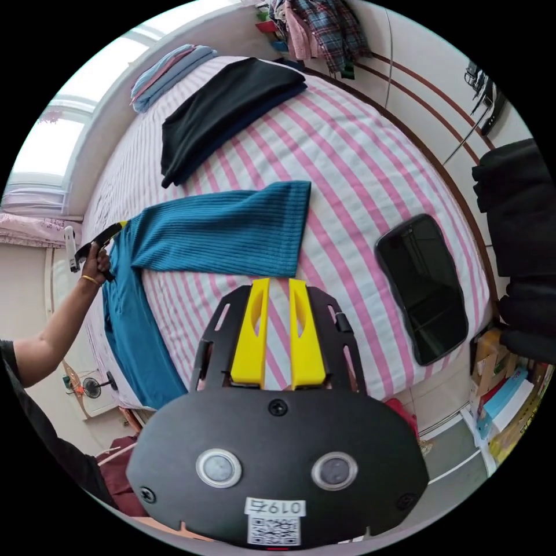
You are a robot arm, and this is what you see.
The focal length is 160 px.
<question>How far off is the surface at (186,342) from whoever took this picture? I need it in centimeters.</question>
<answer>Depth: 27.5 centimeters.</answer>
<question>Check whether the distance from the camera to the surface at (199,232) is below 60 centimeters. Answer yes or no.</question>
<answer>yes</answer>
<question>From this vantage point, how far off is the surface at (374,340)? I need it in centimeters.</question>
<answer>Looks like 16.6 centimeters.</answer>
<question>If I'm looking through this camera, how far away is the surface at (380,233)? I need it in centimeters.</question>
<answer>The surface at (380,233) sits about 15.4 centimeters away.</answer>
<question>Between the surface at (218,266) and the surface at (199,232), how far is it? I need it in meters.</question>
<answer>Estimated: 0.069 meters.</answer>
